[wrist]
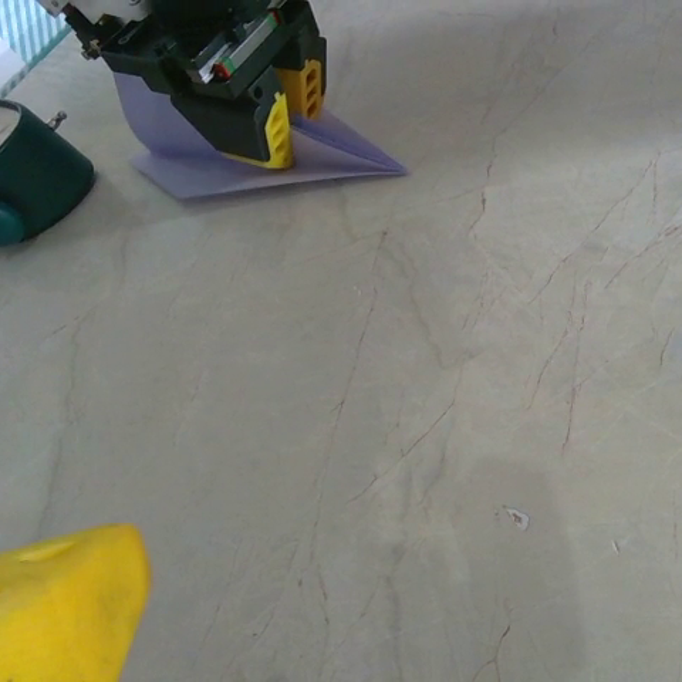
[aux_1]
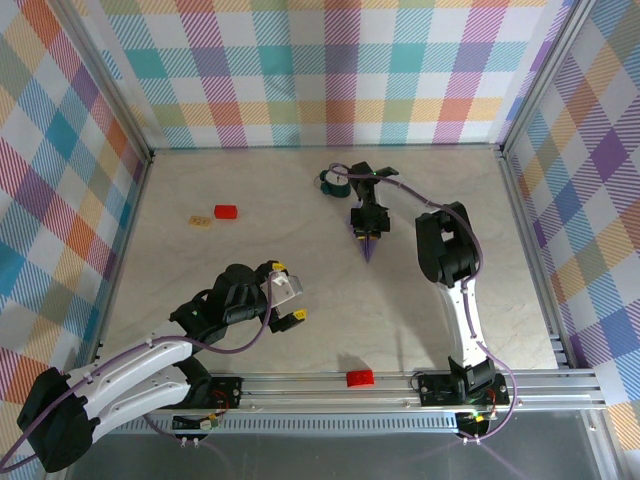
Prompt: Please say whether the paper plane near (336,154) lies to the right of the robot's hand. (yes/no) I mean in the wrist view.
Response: no

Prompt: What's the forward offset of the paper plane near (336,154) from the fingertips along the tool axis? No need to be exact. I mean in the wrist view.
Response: approx. 268 millimetres

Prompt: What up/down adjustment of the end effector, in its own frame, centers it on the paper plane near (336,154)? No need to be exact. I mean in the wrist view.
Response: up 29 millimetres

